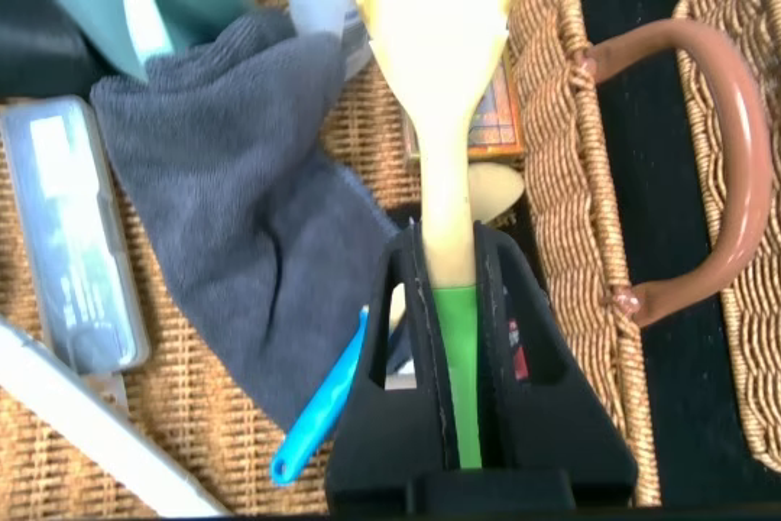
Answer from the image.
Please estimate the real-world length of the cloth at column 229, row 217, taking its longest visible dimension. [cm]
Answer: Looks like 12.8cm.
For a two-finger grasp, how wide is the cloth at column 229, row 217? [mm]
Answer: Somewhere near 91mm.
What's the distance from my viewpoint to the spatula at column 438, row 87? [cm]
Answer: Looks like 10.3cm.
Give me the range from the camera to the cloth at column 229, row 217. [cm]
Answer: About 17.0cm.
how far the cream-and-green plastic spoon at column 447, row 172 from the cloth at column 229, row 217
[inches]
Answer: Around 3.8in, point to point.
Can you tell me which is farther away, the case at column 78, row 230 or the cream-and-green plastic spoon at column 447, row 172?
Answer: The case.
